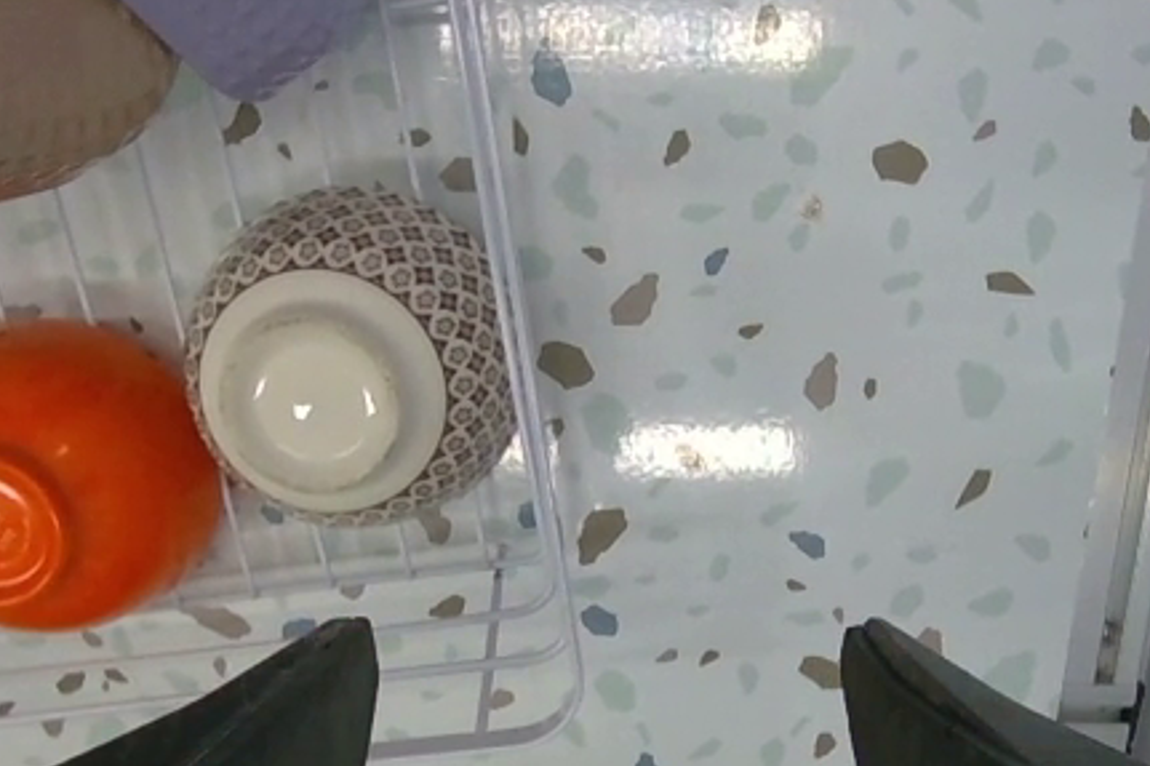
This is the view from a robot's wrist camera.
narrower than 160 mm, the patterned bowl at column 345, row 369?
Yes.
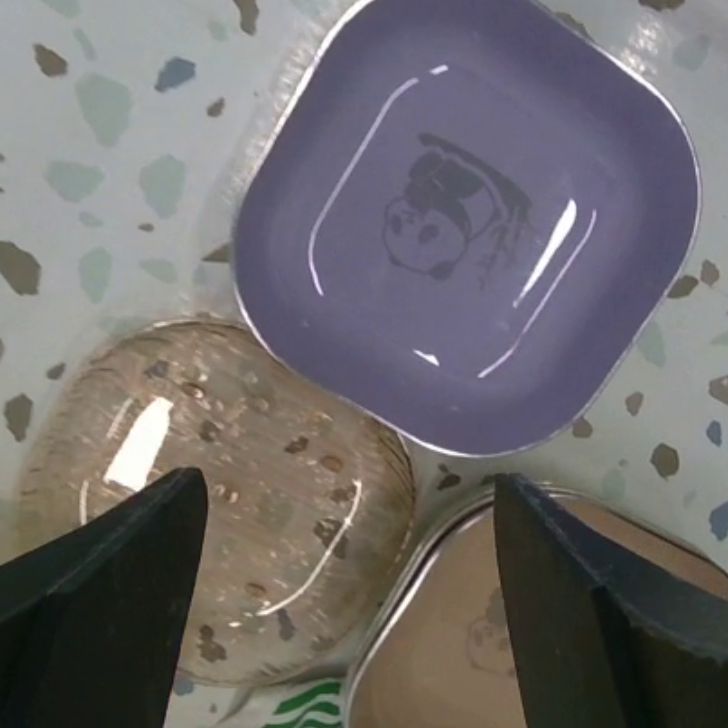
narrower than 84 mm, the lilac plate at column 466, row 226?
No.
